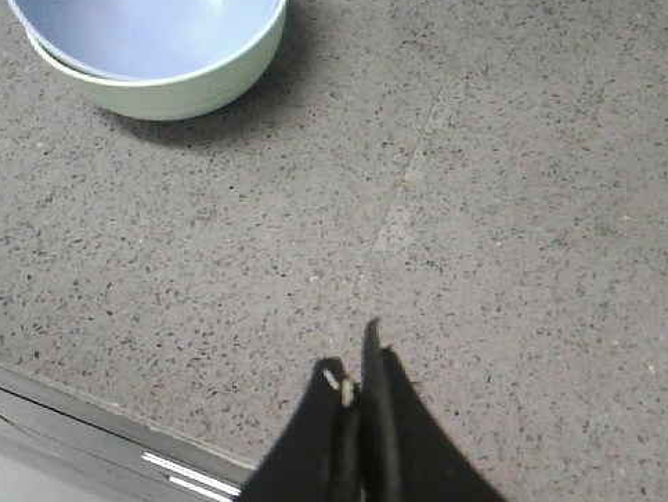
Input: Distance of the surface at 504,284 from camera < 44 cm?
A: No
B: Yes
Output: B
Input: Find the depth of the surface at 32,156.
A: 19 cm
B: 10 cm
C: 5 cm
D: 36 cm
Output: D
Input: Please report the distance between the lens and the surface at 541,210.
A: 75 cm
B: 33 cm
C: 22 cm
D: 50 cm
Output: B
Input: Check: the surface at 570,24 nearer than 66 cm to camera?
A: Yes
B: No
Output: A
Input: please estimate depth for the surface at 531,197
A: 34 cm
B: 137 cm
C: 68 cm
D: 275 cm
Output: A
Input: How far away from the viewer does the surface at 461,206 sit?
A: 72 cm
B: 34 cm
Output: B
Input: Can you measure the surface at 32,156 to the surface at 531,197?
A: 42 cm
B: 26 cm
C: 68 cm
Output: B
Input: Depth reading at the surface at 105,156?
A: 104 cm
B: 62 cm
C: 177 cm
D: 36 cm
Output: D
